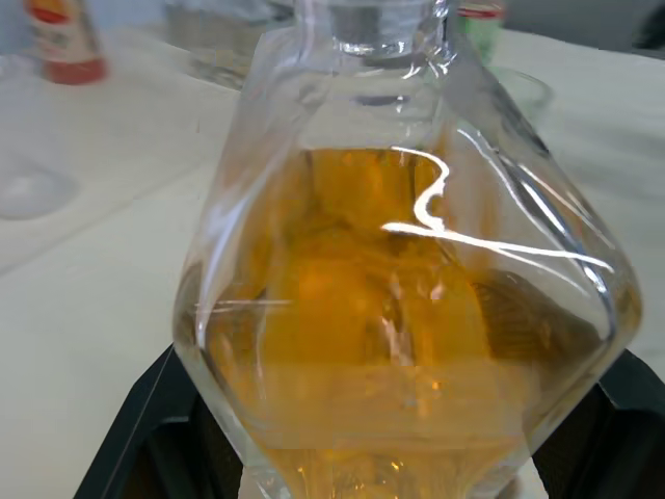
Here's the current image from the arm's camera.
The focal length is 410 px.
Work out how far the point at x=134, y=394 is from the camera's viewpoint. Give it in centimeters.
Estimated at 6.1 cm.

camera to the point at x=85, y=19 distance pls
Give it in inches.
It's roughly 17.5 in from the lens.

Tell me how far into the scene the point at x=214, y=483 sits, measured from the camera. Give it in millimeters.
Roughly 62 mm.

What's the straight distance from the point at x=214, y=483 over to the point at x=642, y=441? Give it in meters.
About 0.062 m, straight-line.

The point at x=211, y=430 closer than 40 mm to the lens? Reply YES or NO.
NO.

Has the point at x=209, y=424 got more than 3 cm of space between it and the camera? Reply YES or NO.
YES.

